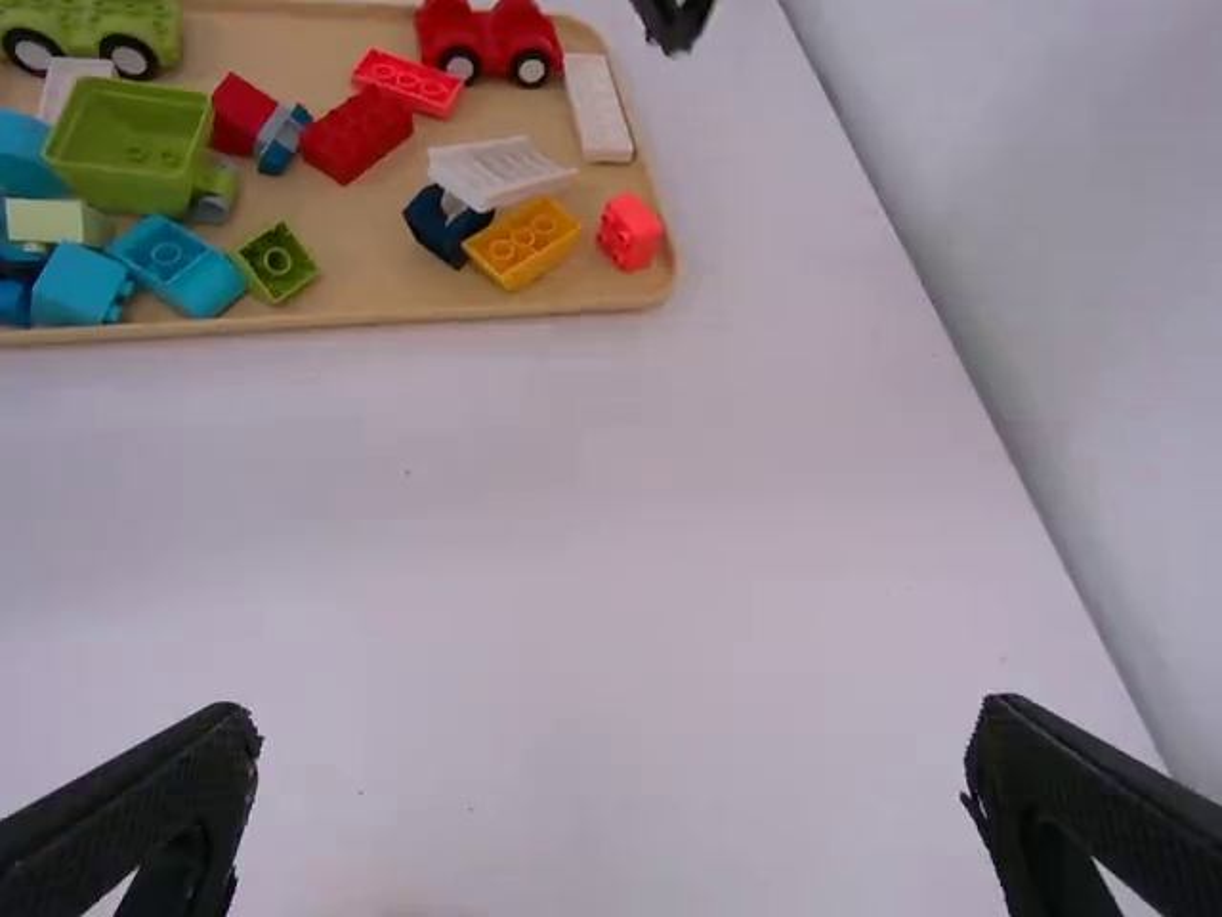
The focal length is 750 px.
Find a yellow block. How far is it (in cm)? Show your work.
Position in the image: (527, 239)
Opposite edges: (508, 215), (545, 273)
Size in the image = sqrt((545 - 508)^2 + (273 - 215)^2) = 69 px
Actual size: about 3.8 cm
Distance = focal length * actual size / size in the image = 750 * 3.8 / 69 = 41.3 cm
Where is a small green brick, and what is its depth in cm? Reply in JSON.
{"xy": [273, 262], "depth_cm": 39.3}
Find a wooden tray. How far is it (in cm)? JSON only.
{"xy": [298, 52], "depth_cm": 48.6}
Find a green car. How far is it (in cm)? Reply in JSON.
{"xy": [134, 33], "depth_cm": 42.8}
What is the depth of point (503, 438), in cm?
38.9
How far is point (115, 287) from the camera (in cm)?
35.4
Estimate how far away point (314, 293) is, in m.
0.403
